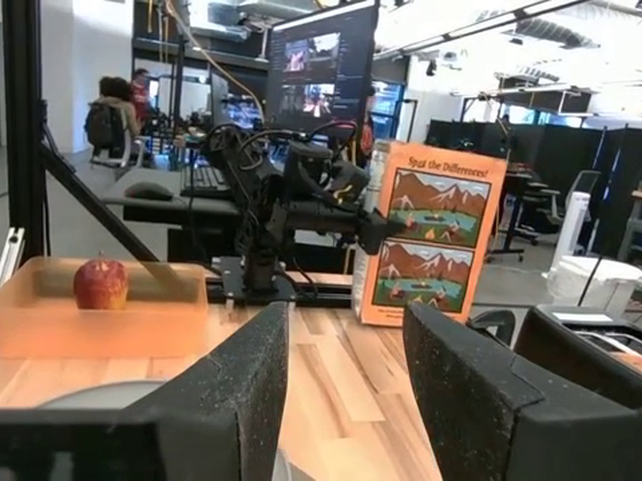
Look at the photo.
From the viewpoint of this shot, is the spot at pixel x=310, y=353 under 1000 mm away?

Yes.

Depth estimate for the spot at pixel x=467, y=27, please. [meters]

Approximately 4.698 m.

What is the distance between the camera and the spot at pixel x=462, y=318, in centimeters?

Approximately 75.4 cm.

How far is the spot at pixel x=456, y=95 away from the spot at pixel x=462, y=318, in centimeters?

Approximately 503.8 cm.

